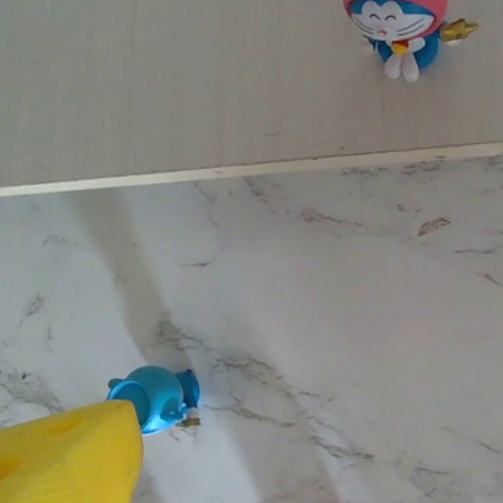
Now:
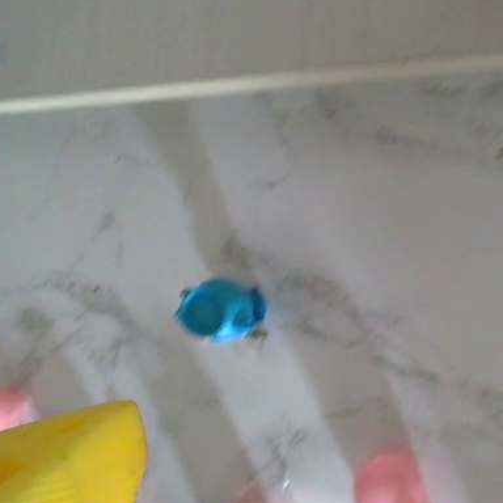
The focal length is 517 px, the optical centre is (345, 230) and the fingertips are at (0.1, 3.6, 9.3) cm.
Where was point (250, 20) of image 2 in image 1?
[167, 117]
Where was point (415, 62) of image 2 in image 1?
[325, 158]
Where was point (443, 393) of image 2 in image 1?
[378, 472]
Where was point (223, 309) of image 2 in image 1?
[152, 400]
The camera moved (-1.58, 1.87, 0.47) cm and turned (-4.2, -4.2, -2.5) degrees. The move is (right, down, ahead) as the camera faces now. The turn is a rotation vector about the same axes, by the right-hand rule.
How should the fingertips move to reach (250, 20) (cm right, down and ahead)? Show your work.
In image 1: (167, 117)
Lens distortion: small
Corrected for the turn = (167, 117) rotated by (4.2, 4.2, 2.5) degrees = (211, 73)
Disparity in y = 73 − 20 = 53 px
Pixels from centre = 73 − 230 = -157 px
Depth = (focal length × move down − pixels from centre × move ahead) / disparity = (517 × 1.87 − (-157) × 0.47) / 53 = (966.79 − (-73.79)) / 53 = 1040.58 / 53 = 19.6 cm
Right of the camera = (x − centre x) × depth / focal length = (250 − 345) × 19.6 / 517 = -3.6 cm
Down from the camera = (y − centre y) × depth / focal length = (20 − 230) × 19.6 / 517 = -8.0 cm
From the fingertips = (right, down, depth) − fingertips = (-3.6, -8.0, 19.6) − (0.1, 3.6, 9.3) = (-3.7, -11.6, 10.3) cm
Between the fingers? no
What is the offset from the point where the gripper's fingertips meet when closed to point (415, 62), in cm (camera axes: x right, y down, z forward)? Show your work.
In image 1: (325, 158)
Lens distortion: small
Corrected for the turn = (325, 158) rotated by (4.2, 4.2, 2.5) degrees = (367, 119)
Disparity in y = 119 − 62 = 57 px
Pixels from centre = 119 − 230 = -111 px
Depth = (focal length × move down − pixels from centre × move ahead) / disparity = (517 × 1.87 − (-111) × 0.47) / 57 = (966.79 − (-52.17)) / 57 = 1018.96 / 57 = 17.9 cm
Right of the camera = (x − centre x) × depth / focal length = (415 − 345) × 17.9 / 517 = 2.4 cm
Down from the camera = (y − centre y) × depth / focal length = (62 − 230) × 17.9 / 517 = -5.8 cm
From the fingertips = (right, down, depth) − fingertips = (2.4, -5.8, 17.9) − (0.1, 3.6, 9.3) = (2.3, -9.4, 8.6) cm
Between the fingers? no
